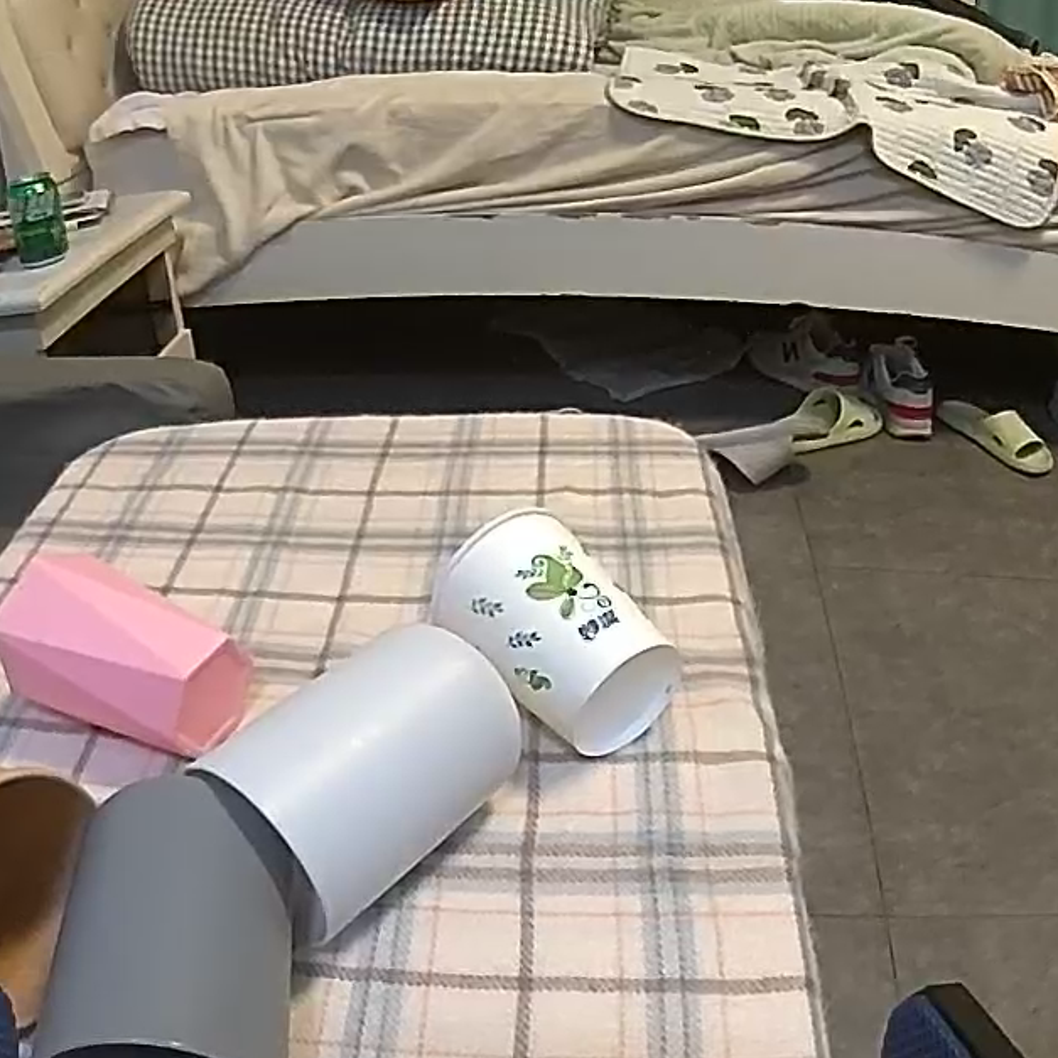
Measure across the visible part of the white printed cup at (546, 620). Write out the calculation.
Actual size ≈ 10.2 cm
Opposite edges: (464, 541), (653, 723)
Size in the image = √((653 - 464)² + (723 - 541)²) = 262 px
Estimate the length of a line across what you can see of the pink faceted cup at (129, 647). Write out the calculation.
Actual size ≈ 6.2 cm
Opposite edges: (91, 729), (155, 592)
Size in the image = √((155 - 91)² + (729 - 592)²) = 151 px
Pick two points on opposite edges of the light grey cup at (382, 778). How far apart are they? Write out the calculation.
Actual size ≈ 6.8 cm
Opposite edges: (309, 682), (436, 849)
Size in the image = √((436 - 309)² + (849 - 682)²) = 210 px
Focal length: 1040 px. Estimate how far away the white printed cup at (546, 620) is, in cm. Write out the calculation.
Distance from the camera = focal length · actual size / size in the image = 1040 · 10.2 / 262 = 40.5 cm
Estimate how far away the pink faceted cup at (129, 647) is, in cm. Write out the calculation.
Distance from the camera = focal length · actual size / size in the image = 1040 · 6.2 / 151 = 42.7 cm
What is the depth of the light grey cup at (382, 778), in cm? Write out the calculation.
Distance from the camera = focal length · actual size / size in the image = 1040 · 6.8 / 210 = 33.7 cm
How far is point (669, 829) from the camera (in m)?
0.369
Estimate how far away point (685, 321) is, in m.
1.886
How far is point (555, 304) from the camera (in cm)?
195.0
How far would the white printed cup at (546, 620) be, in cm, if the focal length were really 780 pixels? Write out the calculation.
Distance from the camera = focal length · actual size / size in the image = 780 · 10.2 / 262 = 30.4 cm
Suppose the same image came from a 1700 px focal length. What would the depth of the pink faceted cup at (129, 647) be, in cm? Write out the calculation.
Distance from the camera = focal length · actual size / size in the image = 1700 · 6.2 / 151 = 69.8 cm
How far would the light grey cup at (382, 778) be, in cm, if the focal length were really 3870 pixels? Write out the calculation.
Distance from the camera = focal length · actual size / size in the image = 3870 · 6.8 / 210 = 125.3 cm
